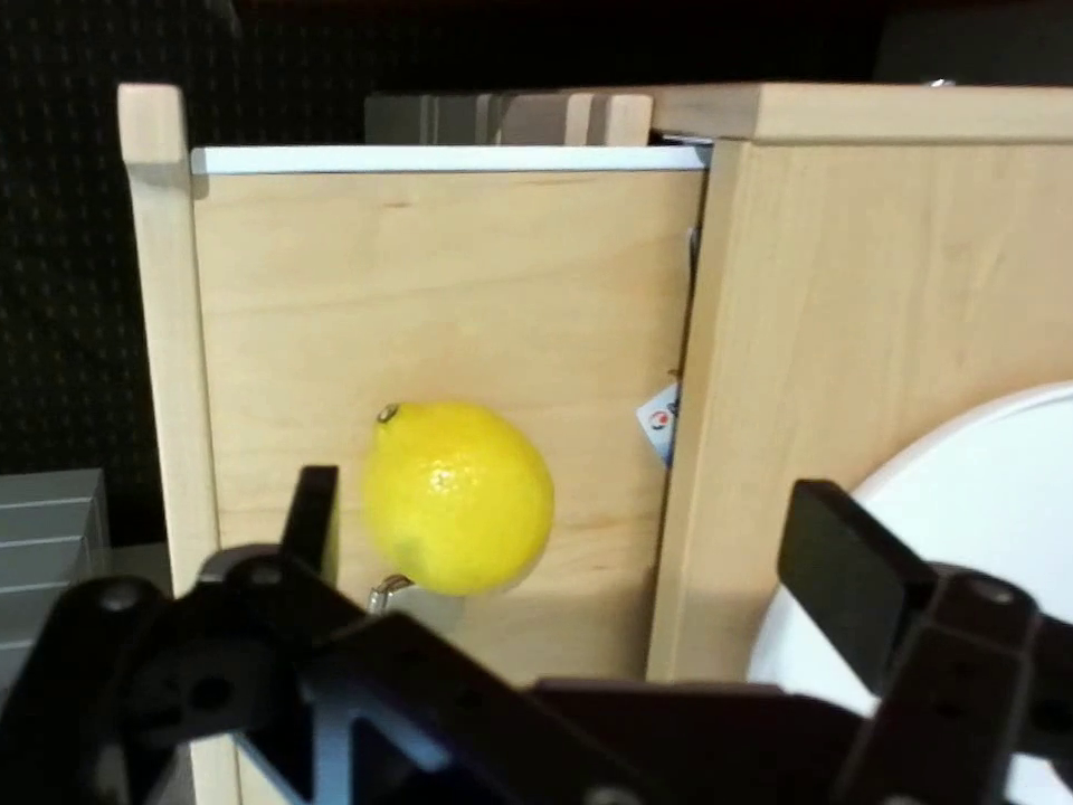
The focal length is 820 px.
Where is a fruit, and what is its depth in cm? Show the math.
Position in the image: (458, 496)
Edges: (458, 401), (458, 596)
Size in pixels = 596 − 401 = 195 px
Actual size ≈ 7.3 cm
Distance = focal length × actual size ÷ size in pixels = 820 × 7.3 ÷ 195 = 30.7 cm
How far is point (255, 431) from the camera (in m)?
0.322
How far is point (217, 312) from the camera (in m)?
0.301
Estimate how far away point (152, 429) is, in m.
1.009
